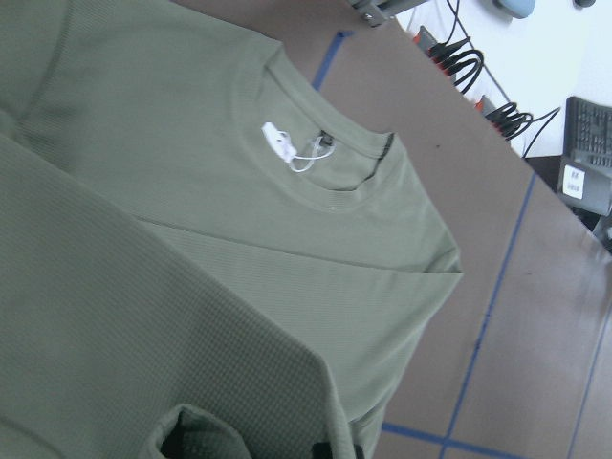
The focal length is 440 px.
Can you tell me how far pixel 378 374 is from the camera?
50.8cm

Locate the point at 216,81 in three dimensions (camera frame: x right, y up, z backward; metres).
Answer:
(-0.074, 0.124, -0.367)

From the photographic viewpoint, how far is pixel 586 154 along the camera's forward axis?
1.015 m

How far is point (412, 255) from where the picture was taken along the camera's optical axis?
1.742 ft

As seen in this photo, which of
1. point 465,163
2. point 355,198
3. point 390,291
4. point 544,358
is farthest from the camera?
point 544,358

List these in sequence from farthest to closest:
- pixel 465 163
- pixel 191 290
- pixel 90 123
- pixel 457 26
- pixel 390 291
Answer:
pixel 457 26, pixel 465 163, pixel 390 291, pixel 90 123, pixel 191 290

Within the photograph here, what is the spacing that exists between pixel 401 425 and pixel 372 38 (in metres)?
0.446

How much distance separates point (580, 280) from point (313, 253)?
2.122 ft

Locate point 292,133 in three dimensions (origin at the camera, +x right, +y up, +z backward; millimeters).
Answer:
(-13, 92, -415)

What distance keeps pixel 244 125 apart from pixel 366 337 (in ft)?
0.864

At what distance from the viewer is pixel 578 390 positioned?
2.809ft

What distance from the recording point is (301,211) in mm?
427

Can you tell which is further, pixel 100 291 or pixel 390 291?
pixel 390 291

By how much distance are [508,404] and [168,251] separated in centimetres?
67.9

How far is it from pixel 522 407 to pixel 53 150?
0.755m

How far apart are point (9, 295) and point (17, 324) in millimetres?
15

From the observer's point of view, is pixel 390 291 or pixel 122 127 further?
pixel 390 291

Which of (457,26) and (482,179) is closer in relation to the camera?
(482,179)

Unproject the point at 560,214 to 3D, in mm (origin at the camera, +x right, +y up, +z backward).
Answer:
(441, 30, -770)

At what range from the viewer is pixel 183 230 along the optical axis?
0.356 metres

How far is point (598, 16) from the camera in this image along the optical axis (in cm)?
103.6

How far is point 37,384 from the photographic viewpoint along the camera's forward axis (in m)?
0.223

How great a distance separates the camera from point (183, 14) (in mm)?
346
